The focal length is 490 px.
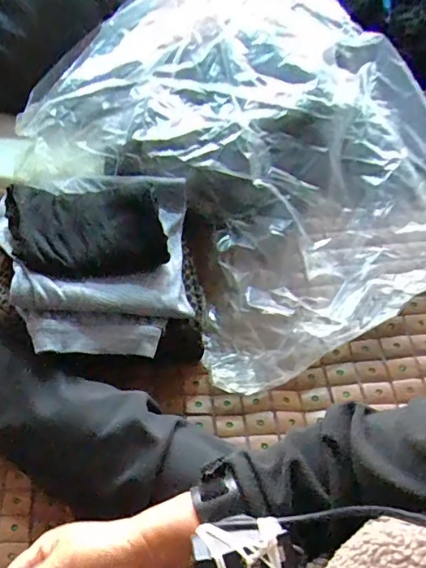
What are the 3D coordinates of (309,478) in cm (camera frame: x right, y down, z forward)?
(6.8, 14.2, 34.7)

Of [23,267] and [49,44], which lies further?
[49,44]

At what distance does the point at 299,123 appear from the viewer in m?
0.721

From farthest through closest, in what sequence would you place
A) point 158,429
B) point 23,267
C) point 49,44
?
point 49,44 → point 23,267 → point 158,429

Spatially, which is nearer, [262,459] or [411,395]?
[262,459]

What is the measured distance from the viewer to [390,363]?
0.674 metres

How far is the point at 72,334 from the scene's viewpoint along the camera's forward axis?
535 millimetres

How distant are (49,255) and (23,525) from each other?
30.8 cm

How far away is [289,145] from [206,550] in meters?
0.544

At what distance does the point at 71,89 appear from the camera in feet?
2.144

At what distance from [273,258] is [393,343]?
0.197m

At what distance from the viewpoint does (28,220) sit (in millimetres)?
556

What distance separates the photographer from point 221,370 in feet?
2.052

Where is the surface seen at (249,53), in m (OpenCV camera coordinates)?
(0.036, -0.275, 0.704)

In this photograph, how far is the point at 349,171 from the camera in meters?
0.752

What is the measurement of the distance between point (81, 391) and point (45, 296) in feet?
0.373

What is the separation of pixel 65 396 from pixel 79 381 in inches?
1.15

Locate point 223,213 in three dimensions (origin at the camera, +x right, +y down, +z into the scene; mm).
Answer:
(8, -85, 703)

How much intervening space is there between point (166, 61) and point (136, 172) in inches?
6.06

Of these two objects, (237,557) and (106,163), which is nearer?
(237,557)

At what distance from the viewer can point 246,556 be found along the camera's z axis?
0.304m

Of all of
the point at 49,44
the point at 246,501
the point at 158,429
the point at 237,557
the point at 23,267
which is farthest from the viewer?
the point at 49,44

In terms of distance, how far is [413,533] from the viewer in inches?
8.72
